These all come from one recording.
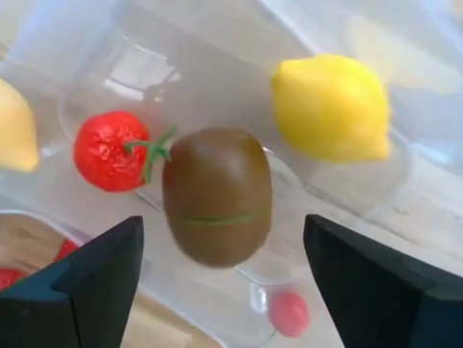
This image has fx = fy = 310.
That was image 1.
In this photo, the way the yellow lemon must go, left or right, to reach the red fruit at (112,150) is left.
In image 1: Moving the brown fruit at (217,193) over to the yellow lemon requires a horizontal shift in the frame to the right.
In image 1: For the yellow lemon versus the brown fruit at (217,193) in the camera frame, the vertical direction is up.
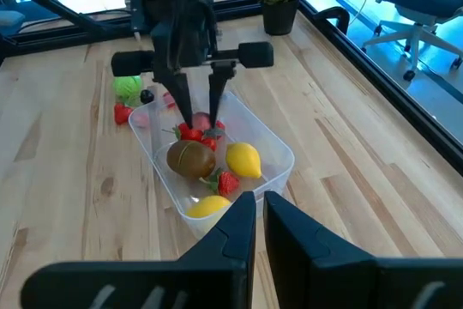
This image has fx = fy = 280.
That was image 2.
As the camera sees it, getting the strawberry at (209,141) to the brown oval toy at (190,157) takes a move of 0.8 inches left, 0.8 inches down and 1.4 inches back.
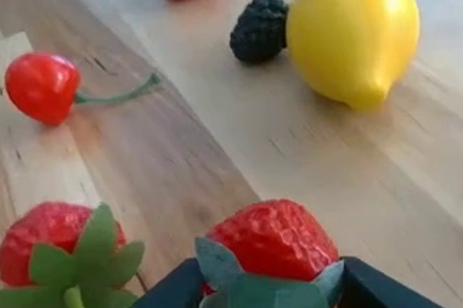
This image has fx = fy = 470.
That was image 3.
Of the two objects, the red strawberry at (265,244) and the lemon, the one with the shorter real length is the red strawberry.
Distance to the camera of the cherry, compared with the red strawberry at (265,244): farther.
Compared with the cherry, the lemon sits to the right in the photo.
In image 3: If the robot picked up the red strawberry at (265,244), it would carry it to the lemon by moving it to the right in the frame.
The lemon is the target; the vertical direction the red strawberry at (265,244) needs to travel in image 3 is up.
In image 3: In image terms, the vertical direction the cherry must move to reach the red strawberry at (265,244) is down.
